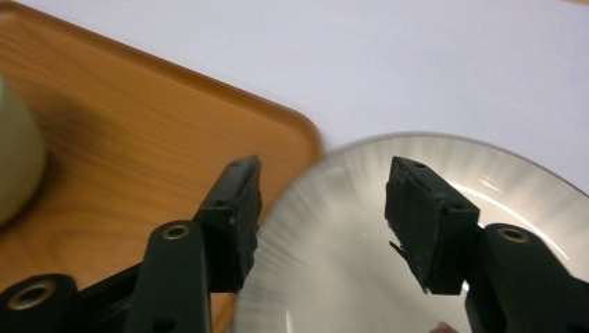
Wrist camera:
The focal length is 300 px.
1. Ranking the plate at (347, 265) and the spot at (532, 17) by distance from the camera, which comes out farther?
spot at (532, 17)
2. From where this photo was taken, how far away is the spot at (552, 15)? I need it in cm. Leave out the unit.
25.6
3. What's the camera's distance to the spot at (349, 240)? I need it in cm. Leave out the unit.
16.5
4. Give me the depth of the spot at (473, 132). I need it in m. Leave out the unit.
0.200
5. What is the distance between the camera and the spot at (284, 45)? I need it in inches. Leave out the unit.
10.1
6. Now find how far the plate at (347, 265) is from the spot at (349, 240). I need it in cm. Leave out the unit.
1.3
